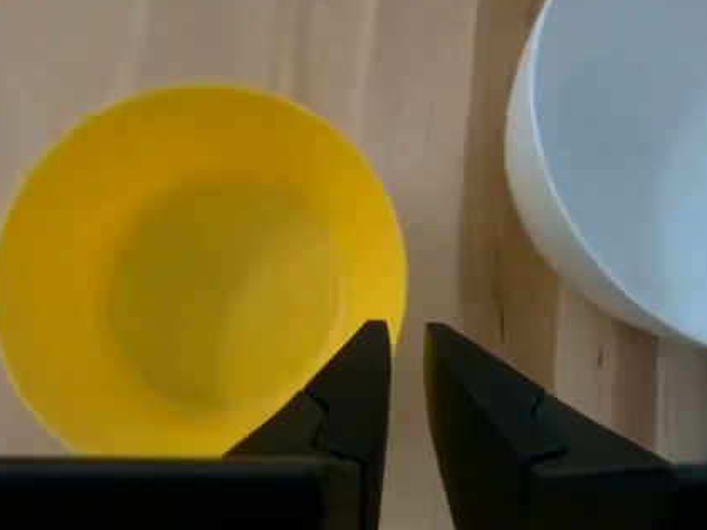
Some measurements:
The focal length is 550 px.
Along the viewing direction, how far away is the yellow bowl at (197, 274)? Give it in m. 0.214 metres
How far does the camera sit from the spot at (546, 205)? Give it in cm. 17.8 centimetres
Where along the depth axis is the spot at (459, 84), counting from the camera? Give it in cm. 24.0 centimetres
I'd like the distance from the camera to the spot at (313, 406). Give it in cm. 7.0 centimetres
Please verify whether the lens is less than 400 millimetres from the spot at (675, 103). yes
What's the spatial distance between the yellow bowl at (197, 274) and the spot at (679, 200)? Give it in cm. 20.8 centimetres
